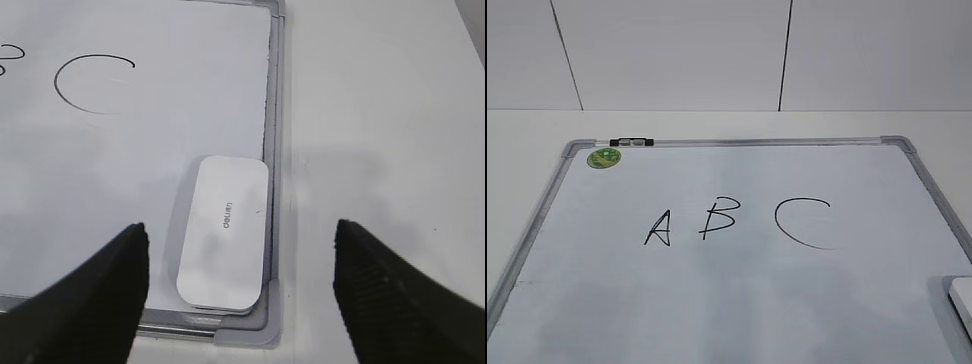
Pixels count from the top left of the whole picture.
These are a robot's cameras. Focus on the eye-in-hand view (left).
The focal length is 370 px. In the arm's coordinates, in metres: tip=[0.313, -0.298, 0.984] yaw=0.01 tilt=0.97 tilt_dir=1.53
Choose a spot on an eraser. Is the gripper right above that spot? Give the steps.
Eraser: at (225, 232)
Spot straight below the gripper: (220, 327)
Gap right in the picture: about 0.002 m
Gap up in the picture: about 0.065 m
Picture right, in the arm's axes = (cos(yaw), sin(yaw)) = (cos(0.01), sin(0.01)) = (1.000, 0.010)
Picture up, in the arm's axes = (-sin(yaw), cos(yaw)) = (-0.010, 1.000)
Move = gap right * picture right + gap up * picture up = 0.002 * (1.000, 0.010) + 0.065 * (-0.010, 1.000) = (0.001, 0.065) m
Target = tip + move = (0.313, -0.298) + (0.001, 0.065) = (0.314, -0.233) m
Length of the move = sqrt(0.001^2 + 0.065^2) = 0.065 m
Lined up (within 0.02 m)? 0.065 >= 0.02, so no
